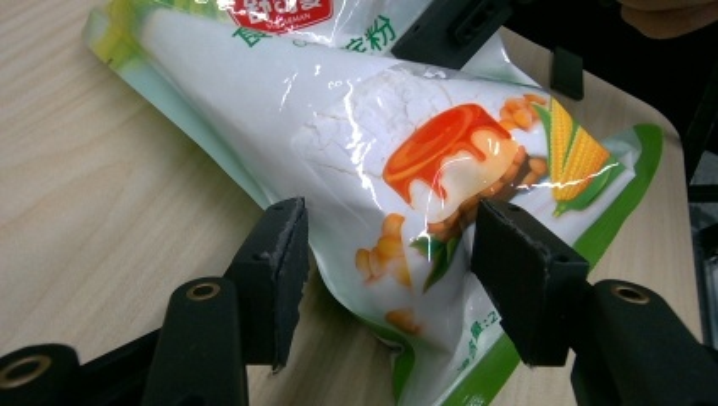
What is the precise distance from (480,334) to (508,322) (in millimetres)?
18

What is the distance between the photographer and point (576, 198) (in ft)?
0.32

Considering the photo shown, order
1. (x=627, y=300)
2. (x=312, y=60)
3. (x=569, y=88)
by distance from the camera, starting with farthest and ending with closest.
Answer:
(x=569, y=88), (x=312, y=60), (x=627, y=300)

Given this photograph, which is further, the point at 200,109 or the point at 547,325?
the point at 200,109

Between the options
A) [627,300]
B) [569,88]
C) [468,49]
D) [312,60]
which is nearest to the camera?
[627,300]

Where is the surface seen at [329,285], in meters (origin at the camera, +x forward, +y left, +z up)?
(0.094, 0.008, -0.021)

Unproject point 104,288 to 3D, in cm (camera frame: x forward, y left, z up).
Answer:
(10.9, 7.7, -2.6)

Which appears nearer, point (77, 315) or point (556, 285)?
point (556, 285)

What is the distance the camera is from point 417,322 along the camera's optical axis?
8.7 centimetres

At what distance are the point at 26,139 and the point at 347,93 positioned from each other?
0.12 meters

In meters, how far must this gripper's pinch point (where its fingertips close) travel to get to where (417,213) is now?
0.03

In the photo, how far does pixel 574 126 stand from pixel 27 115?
7.06 inches

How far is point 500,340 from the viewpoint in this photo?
0.316 ft

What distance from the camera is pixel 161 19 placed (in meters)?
0.11

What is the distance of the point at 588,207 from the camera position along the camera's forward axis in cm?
9.9

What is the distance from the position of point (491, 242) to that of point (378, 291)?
2.8 cm

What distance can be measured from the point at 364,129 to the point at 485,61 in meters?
0.07

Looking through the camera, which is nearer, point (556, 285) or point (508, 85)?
point (556, 285)

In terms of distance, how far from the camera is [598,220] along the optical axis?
105mm

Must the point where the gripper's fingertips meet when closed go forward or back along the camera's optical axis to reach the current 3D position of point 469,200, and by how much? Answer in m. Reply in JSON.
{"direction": "back", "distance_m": 0.024}

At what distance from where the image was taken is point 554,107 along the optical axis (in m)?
0.10

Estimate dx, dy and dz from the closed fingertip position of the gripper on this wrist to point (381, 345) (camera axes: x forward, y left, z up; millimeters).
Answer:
(8, 2, -40)

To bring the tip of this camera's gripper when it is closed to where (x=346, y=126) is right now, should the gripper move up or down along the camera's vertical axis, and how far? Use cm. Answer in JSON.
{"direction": "up", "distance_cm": 2.7}

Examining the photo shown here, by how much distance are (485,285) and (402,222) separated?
0.97 inches

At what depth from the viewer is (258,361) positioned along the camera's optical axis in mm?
69

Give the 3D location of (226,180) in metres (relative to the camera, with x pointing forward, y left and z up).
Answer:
(0.136, 0.049, 0.009)

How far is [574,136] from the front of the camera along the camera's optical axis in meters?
0.10
